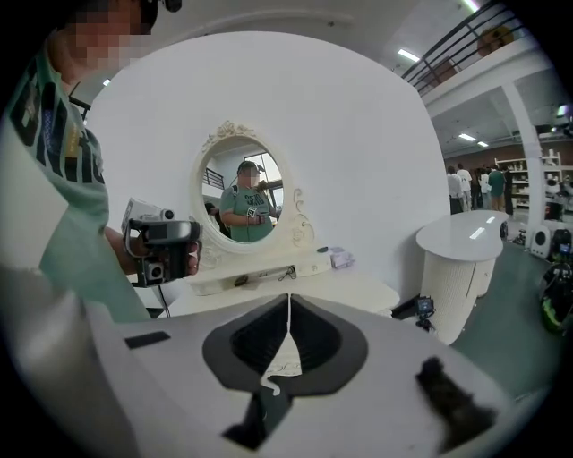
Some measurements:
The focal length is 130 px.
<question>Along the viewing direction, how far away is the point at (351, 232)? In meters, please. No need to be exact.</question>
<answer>0.73 meters</answer>
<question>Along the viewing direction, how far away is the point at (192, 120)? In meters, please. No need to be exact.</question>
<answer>0.57 meters</answer>
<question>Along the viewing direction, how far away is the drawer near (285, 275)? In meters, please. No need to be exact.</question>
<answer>0.66 meters</answer>
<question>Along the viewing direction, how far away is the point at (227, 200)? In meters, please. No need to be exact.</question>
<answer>0.69 meters</answer>
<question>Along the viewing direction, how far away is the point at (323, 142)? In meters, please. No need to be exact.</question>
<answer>0.65 meters</answer>
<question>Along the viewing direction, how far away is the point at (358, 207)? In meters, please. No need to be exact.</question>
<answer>0.72 meters</answer>
